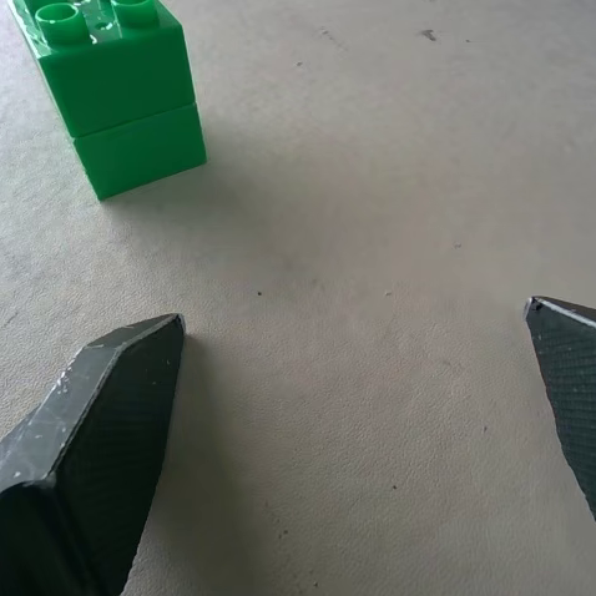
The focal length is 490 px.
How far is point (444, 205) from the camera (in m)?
0.131
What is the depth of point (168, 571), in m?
0.079
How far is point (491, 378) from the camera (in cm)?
10.1
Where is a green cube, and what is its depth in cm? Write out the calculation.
Pixel: (119, 91)
Edges: (42, 69), (180, 28)
Span in the image = √((180 − 42)² + (69 − 28)²) = 144 px
Actual span ≈ 3.0 cm
Distance from the camera = focal length × actual span ÷ span in the image = 490 × 3.0 ÷ 144 = 10.2 cm
